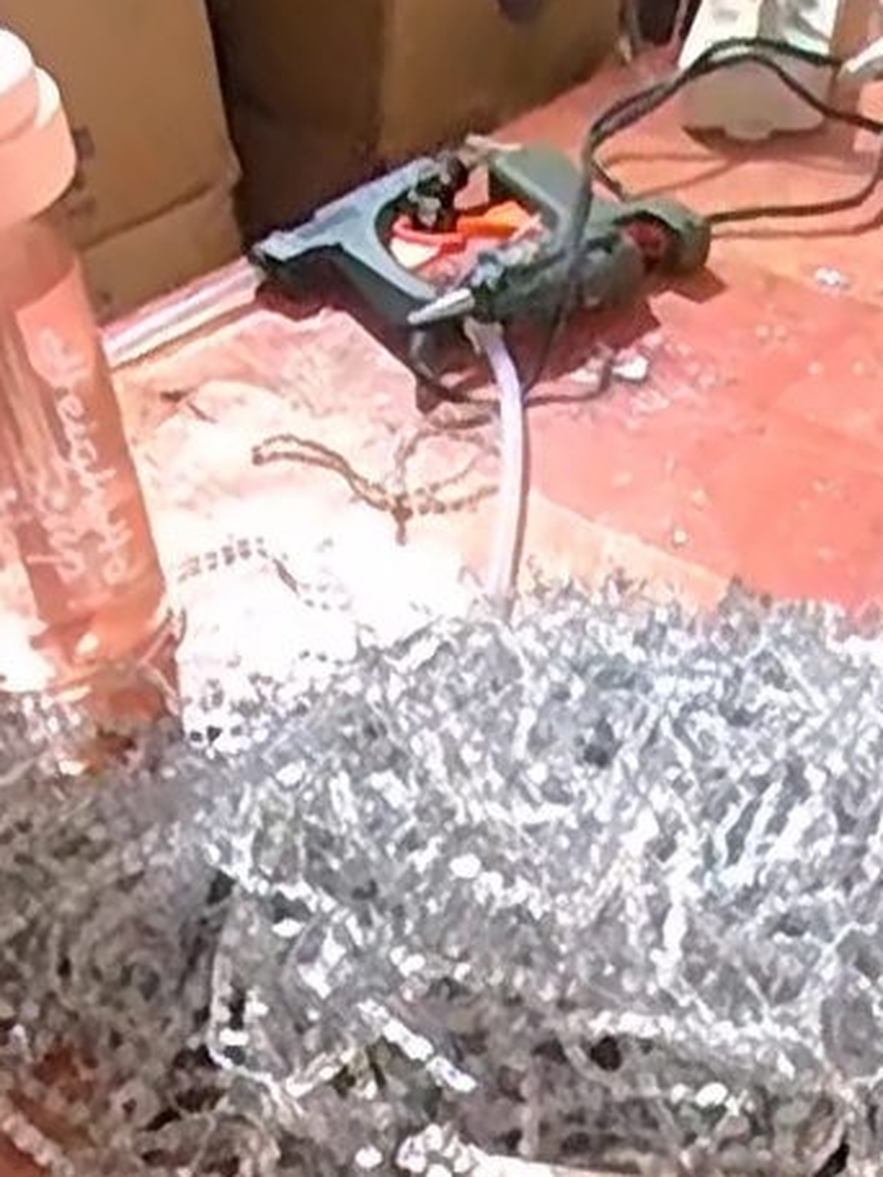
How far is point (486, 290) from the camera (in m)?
0.615
